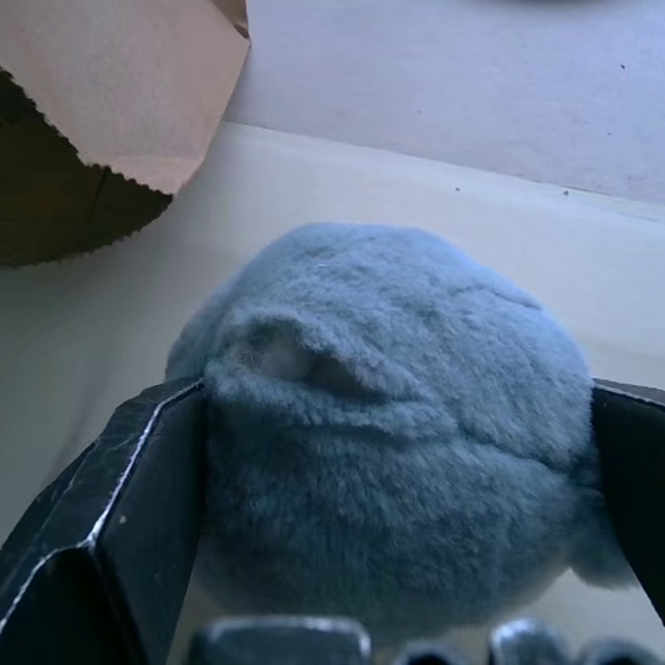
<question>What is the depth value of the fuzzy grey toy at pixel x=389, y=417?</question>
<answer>7.5 cm</answer>
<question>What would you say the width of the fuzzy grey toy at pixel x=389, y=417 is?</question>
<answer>6.1 cm</answer>
